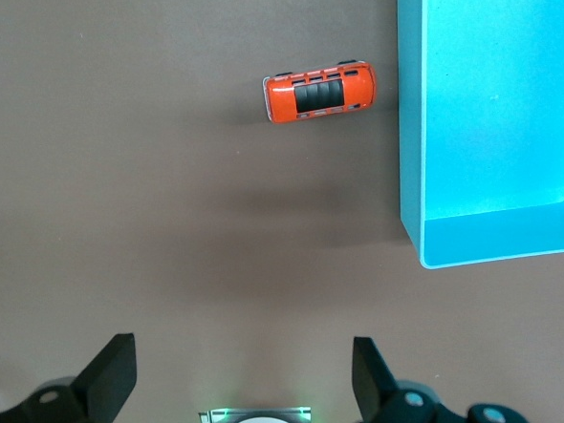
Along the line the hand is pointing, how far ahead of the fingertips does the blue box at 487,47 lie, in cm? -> That'd be 27.9 cm.
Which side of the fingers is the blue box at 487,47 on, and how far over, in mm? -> Roughly 259 mm right for the blue box at 487,47.
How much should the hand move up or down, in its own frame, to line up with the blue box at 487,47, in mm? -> The up/down move of the end effector in its own frame that lines it up with the blue box at 487,47 is 217 mm up.
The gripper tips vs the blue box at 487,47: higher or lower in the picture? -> The gripper tips are lower in the picture.
